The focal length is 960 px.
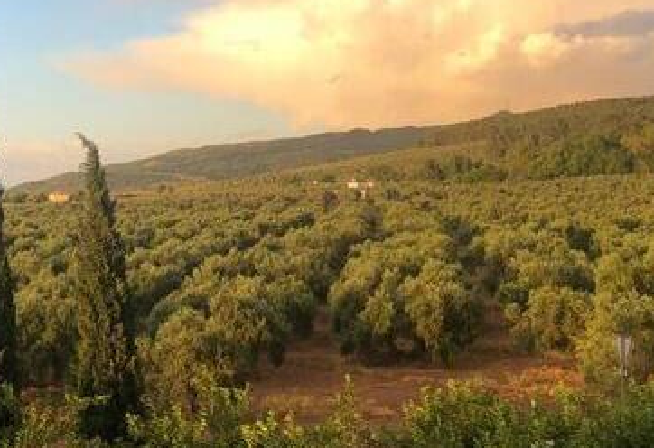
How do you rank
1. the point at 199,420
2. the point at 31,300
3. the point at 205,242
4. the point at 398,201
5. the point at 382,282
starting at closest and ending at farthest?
the point at 199,420 < the point at 31,300 < the point at 382,282 < the point at 205,242 < the point at 398,201

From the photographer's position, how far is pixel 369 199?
62286 mm

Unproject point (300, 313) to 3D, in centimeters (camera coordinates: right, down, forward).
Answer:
(-96, 306, 3350)

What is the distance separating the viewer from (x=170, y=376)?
25.5 m

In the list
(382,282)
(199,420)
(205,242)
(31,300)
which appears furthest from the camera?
(205,242)

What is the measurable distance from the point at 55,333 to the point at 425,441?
46.4 ft

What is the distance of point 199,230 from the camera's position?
4633 cm

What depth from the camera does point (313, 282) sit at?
37208 mm

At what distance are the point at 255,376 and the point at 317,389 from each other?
2148 mm

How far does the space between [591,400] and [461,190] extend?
161ft

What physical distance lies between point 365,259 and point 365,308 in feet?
18.1

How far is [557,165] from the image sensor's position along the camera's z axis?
7794 cm

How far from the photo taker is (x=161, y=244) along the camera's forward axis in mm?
41680

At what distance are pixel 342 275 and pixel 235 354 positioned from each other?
10139 mm

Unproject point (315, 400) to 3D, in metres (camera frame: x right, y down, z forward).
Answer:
(-0.38, 4.80, 26.82)

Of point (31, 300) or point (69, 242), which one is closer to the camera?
point (31, 300)

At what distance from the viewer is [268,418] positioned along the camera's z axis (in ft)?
49.5

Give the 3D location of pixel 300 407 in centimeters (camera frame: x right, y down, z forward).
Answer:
(-72, 471, 2521)

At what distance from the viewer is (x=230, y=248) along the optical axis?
4136 centimetres

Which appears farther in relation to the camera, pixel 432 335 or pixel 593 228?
pixel 593 228

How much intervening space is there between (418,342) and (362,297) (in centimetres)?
236

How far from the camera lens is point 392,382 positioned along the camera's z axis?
30.0m

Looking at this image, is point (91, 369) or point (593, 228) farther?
point (593, 228)
